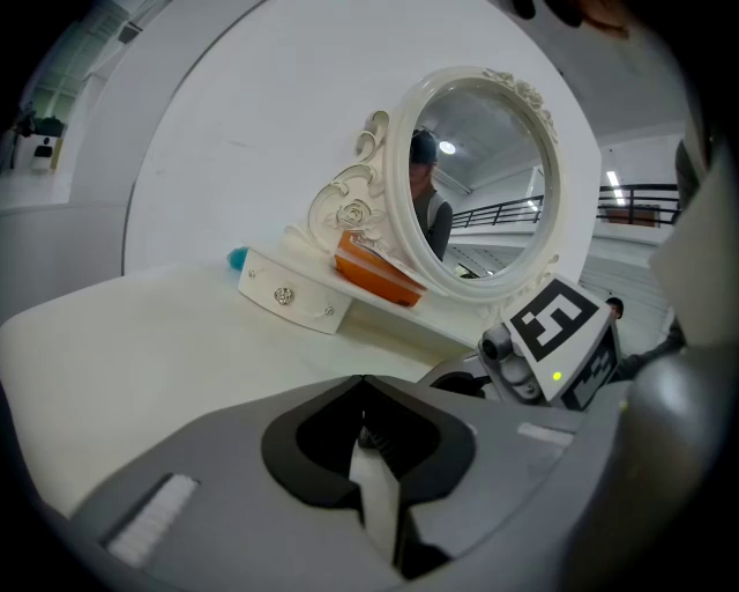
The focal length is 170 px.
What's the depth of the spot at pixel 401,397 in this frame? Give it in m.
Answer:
0.075 metres
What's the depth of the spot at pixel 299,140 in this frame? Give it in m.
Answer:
0.273 metres
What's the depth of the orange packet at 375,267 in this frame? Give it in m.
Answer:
0.233 metres
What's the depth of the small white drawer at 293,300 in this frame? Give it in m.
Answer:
0.233 metres
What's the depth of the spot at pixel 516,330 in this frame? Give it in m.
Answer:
0.106 metres
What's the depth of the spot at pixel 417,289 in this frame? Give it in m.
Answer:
0.260 metres
